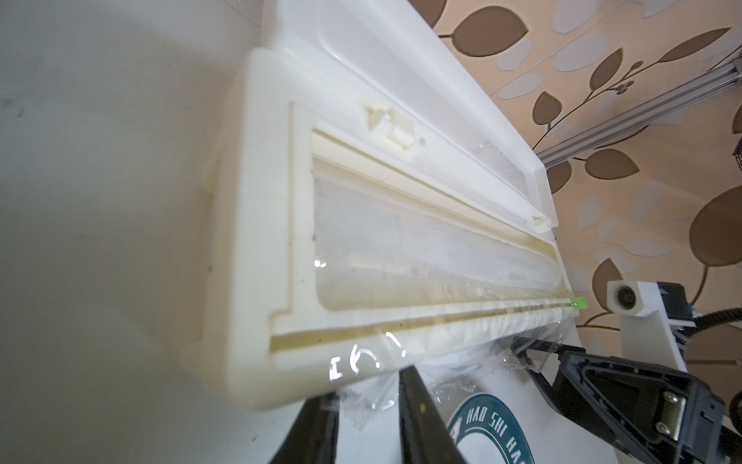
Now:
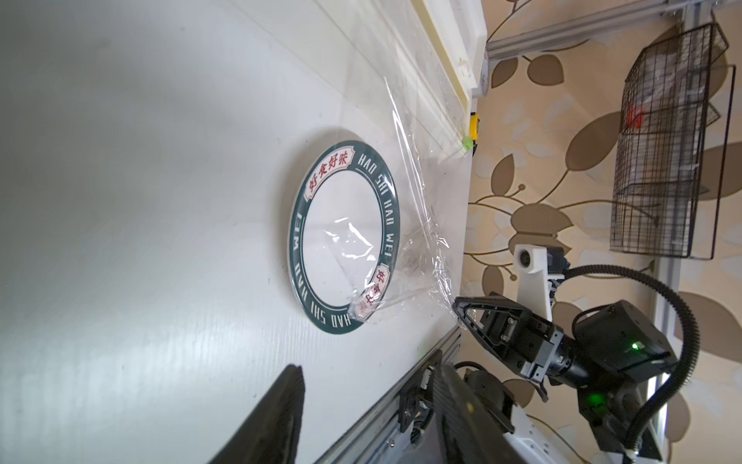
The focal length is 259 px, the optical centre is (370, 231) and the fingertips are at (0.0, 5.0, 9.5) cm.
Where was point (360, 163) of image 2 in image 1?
[491, 424]
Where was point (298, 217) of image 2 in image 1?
out of view
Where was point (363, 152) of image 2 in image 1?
[494, 410]
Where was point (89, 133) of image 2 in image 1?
out of view
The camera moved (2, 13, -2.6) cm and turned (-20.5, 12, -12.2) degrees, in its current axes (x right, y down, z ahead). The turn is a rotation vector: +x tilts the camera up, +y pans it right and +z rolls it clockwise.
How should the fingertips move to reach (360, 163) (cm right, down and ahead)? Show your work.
Same point in image 1: (491, 424)
Lens distortion: small, but non-square pixels can throw off triangulation
Depth: about 27.1 cm
Right of the camera: about -1.0 cm
Down from the camera: about -6.6 cm
Offset = (right, down, depth) - fingertips = (-1.0, -6.6, 27.1) - (0.0, 5.0, 9.5) = (-1.0, -11.6, 17.6) cm
If I closed now, would that point be between the fingertips? no
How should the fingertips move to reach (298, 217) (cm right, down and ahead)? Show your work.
Same point in image 1: out of view, so can't triangulate
Depth: about 21.1 cm
Right of the camera: about -5.8 cm
Down from the camera: about -1.0 cm
Offset = (right, down, depth) - fingertips = (-5.8, -1.0, 21.1) - (0.0, 5.0, 9.5) = (-5.8, -6.0, 11.6) cm
If I closed now, would that point be between the fingertips? no
